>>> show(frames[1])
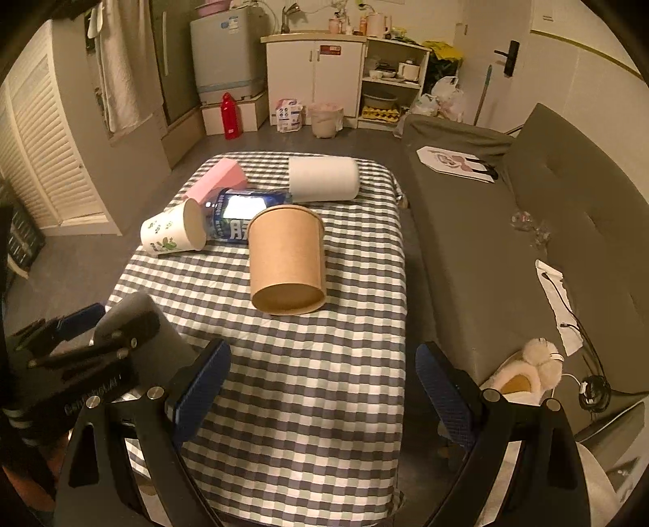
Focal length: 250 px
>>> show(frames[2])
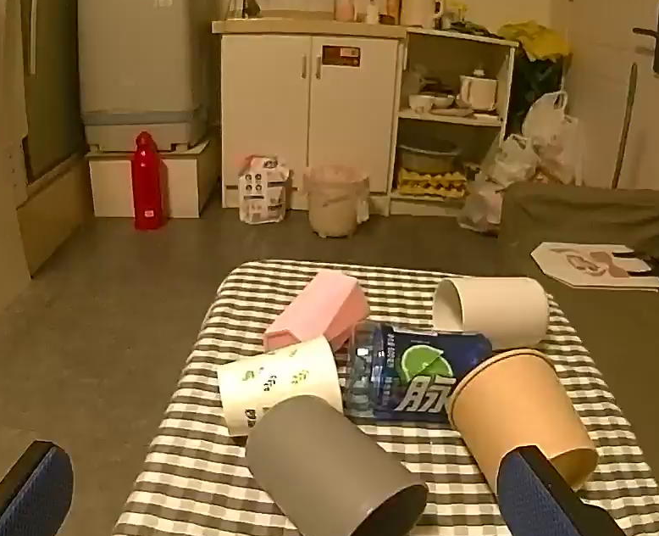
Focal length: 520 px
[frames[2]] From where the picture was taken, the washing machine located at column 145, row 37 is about 1757mm away.
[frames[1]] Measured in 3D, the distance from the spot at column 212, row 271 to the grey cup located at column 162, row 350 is 156mm.
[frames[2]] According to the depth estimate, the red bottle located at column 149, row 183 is 1917mm from the camera.
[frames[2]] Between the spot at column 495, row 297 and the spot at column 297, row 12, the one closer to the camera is the spot at column 495, row 297.
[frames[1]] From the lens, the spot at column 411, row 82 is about 1467mm away.
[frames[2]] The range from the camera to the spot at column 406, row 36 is 1904mm.
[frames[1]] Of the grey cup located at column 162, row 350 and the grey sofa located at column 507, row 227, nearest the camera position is the grey cup.
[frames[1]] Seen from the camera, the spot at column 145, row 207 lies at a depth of 1161mm.
